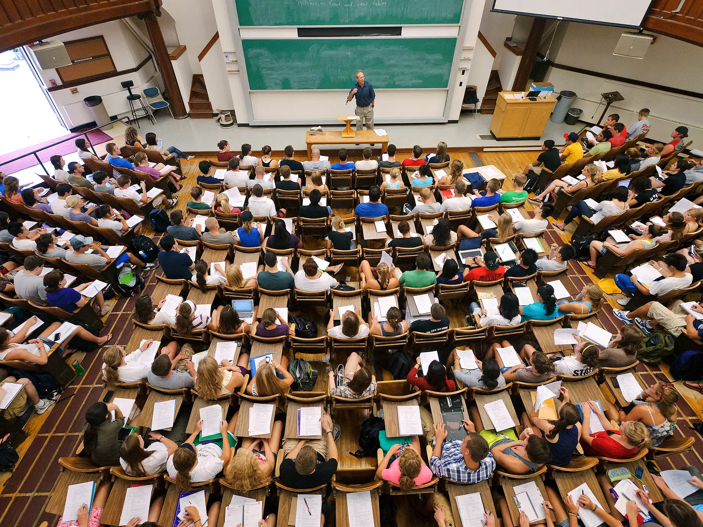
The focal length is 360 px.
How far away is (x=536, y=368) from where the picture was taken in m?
3.83

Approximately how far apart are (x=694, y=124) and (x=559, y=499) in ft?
32.8

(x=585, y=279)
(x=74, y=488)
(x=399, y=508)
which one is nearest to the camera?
(x=74, y=488)

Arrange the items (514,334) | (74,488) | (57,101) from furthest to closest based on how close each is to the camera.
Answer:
(57,101), (514,334), (74,488)

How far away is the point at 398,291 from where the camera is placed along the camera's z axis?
15.9ft

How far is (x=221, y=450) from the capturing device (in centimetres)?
340

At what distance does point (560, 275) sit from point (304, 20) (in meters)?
8.14

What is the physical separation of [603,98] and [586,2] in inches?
106

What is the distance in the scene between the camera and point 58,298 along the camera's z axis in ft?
15.1

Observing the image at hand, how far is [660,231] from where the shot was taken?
5611mm

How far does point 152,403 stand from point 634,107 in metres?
12.6

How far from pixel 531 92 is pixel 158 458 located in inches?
432

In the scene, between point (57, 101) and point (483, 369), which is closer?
point (483, 369)

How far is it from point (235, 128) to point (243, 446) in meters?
9.35

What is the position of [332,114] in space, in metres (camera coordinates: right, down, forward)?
(-0.57, -4.31, 10.42)

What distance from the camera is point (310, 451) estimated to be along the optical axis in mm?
2998

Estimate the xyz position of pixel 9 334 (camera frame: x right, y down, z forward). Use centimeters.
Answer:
(-417, 87, 428)

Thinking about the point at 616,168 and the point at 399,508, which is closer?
the point at 399,508

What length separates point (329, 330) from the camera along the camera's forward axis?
429 cm

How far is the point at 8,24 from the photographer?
6557 millimetres

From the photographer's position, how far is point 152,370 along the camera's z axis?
145 inches

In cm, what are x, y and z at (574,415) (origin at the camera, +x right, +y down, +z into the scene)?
(193, 132, 320)

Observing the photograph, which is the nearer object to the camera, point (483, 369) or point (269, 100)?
point (483, 369)
